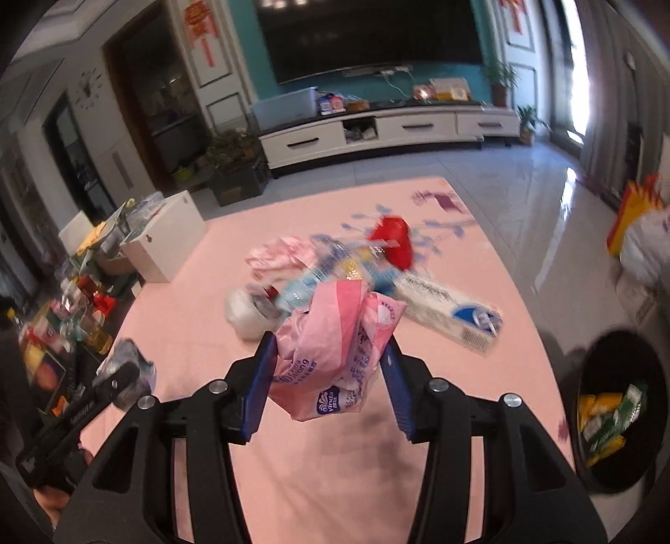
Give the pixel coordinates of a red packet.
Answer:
(395,238)

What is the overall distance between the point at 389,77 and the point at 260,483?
2.229 meters

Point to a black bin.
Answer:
[619, 423]

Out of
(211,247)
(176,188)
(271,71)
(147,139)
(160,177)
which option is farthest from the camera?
(176,188)

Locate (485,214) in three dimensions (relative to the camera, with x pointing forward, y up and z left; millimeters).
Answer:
(1044, 268, -723)

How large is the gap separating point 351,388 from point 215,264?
432 millimetres

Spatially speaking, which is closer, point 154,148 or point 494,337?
point 494,337

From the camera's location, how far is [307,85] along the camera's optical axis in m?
1.619

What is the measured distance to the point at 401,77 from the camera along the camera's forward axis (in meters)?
1.522

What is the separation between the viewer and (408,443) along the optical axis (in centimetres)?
19.0

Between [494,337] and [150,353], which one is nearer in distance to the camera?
[494,337]

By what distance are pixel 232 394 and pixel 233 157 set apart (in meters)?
2.133

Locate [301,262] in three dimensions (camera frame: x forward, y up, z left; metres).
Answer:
(0.336, 0.012, 0.040)

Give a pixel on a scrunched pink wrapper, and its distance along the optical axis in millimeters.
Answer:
(335, 347), 100 millimeters

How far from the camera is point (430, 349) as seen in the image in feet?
0.840

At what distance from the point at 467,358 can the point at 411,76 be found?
82.94 inches

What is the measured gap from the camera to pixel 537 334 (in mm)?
224

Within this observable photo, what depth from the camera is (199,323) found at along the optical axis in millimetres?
357

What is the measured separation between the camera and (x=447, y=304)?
265 millimetres

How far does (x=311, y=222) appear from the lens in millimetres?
488
